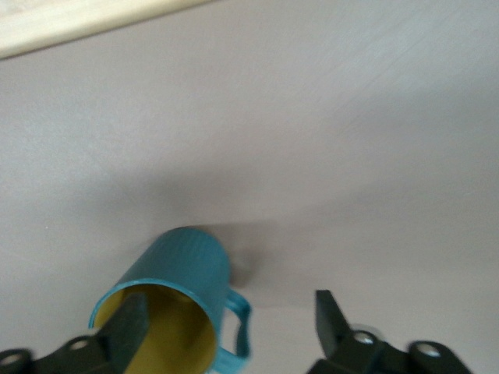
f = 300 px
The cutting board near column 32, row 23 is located 25.3 centimeters from the end effector's fingertips.
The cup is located 4.7 centimeters from the end effector's fingertips.
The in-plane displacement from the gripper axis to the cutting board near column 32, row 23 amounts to 15.7 centimeters to the left and 17.7 centimeters up.
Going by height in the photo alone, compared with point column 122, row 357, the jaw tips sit higher.
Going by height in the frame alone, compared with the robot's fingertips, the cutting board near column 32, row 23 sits higher.
